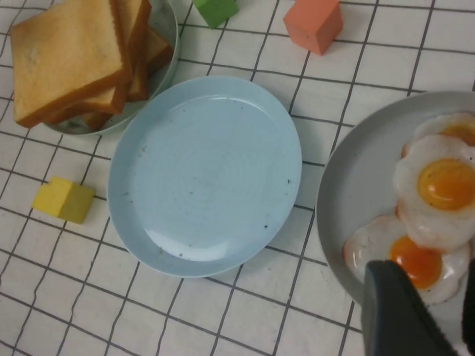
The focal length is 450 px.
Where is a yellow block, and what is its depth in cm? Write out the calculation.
Pixel: (63, 198)
Opposite edges: (57, 217), (70, 181)
Size in the image = √((70 - 57)² + (217 - 181)²) = 38 px
True size ≈ 3.5 cm
Depth = focal length × true size / size in the image = 450 × 3.5 / 38 = 41.4 cm
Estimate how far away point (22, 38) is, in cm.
46.0
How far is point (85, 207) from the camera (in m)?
0.45
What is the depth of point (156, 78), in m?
0.46
